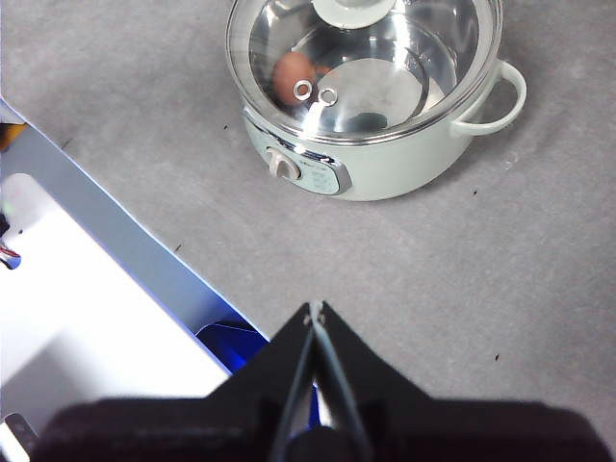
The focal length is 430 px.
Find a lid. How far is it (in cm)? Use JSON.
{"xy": [372, 82], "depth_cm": 48.1}
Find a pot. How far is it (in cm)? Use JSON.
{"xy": [360, 111], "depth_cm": 46.8}
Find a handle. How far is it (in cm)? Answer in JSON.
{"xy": [507, 72], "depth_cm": 36.3}
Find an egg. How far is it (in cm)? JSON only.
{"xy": [294, 67], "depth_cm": 44.3}
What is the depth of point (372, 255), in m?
0.453
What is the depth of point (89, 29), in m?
0.621
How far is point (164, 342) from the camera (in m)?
0.453
